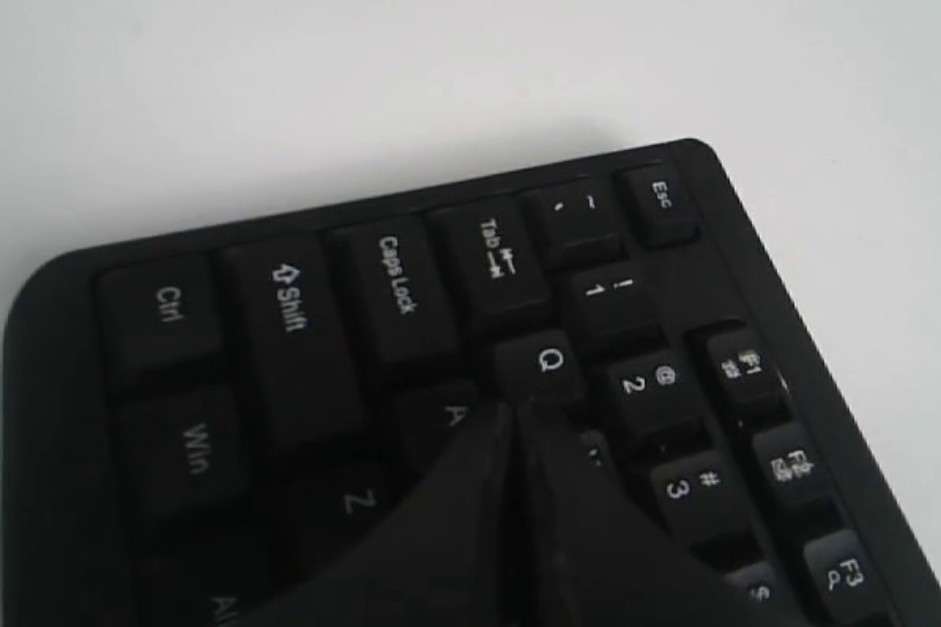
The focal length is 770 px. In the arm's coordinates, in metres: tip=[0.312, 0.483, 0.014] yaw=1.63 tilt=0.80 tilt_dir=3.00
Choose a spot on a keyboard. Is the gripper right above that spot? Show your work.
Keyboard: pixel (229, 394)
Where the gripper would land: (479, 520)
Error right in the picture ~ -0.044 m
Error up in the picture ~ 0.015 m
Picture right, in the arm's axes = (cos(yaw), sin(yaw)) = (cos(1.63), sin(1.63)) = (-0.059, 0.998)
Picture up, in the arm's axes = (-sin(yaw), cos(yaw)) = (-0.998, -0.059)
Move = error right * picture right + error up * picture up = -0.044 * (-0.059, 0.998) + 0.015 * (-0.998, -0.059) = (-0.012, -0.045) m
Goal = tip + move = (0.312, 0.483) + (-0.012, -0.045) = (0.300, 0.438) m
Distance to move = sqrt((-0.012)**2 + (-0.045)**2) = 0.047 m
Lined up (within 0.02 m)? 0.047 >= 0.02, so no
